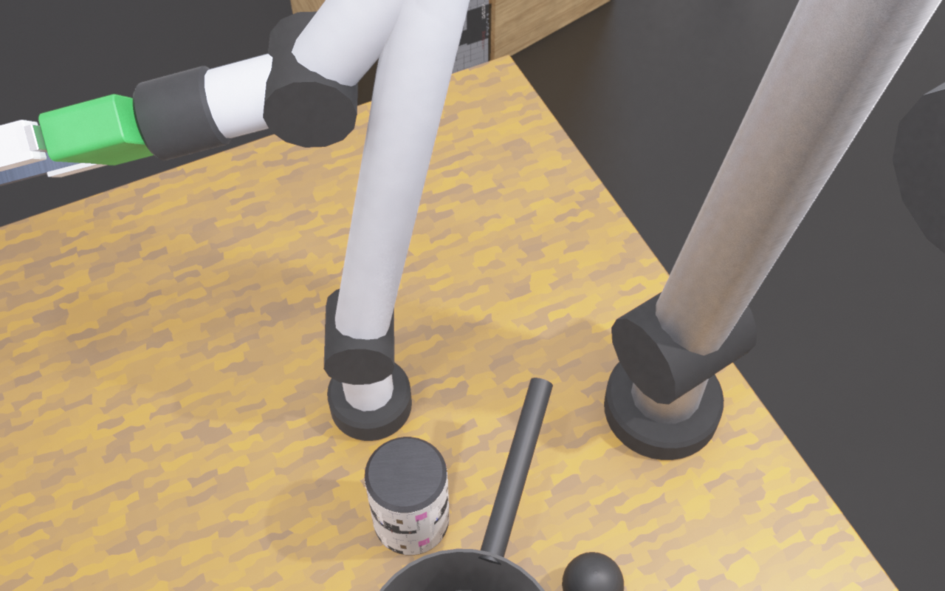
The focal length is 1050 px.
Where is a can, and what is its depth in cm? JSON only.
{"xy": [408, 495], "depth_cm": 92.5}
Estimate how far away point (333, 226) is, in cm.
123.7
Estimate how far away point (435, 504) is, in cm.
93.6
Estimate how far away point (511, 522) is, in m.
0.926
